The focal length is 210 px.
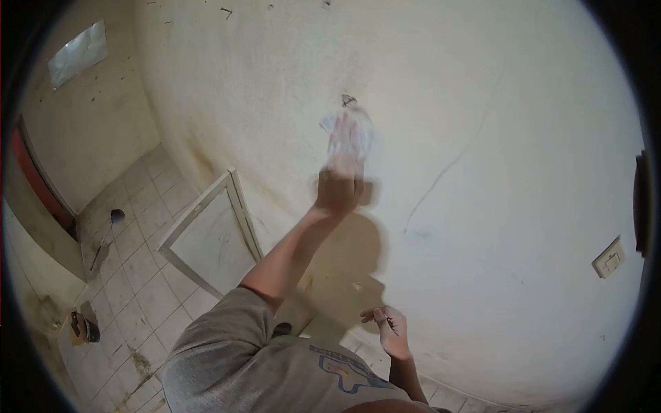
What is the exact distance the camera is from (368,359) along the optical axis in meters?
1.103

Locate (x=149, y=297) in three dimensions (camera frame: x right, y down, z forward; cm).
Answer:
(-128.9, 67.8, 100.2)

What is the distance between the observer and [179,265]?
61.1 cm

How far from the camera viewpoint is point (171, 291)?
111.2cm

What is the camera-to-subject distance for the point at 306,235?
370 mm

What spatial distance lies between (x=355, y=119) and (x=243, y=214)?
31.74 inches

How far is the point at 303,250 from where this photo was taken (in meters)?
0.379

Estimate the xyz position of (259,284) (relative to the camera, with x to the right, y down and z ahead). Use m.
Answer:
(-0.134, 0.159, 0.379)

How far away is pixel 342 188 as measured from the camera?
0.347m

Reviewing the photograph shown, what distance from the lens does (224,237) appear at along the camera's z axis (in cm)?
89.6

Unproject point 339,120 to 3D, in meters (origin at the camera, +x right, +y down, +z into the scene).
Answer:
(0.020, -0.141, 0.341)

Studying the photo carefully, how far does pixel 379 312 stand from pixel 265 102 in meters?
0.524

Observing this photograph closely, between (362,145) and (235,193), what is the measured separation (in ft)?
2.267

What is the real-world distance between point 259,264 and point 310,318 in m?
1.102

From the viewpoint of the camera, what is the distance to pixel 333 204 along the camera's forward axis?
36.2 cm

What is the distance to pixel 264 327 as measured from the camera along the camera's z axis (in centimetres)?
28.8

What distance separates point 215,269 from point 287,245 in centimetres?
73.9
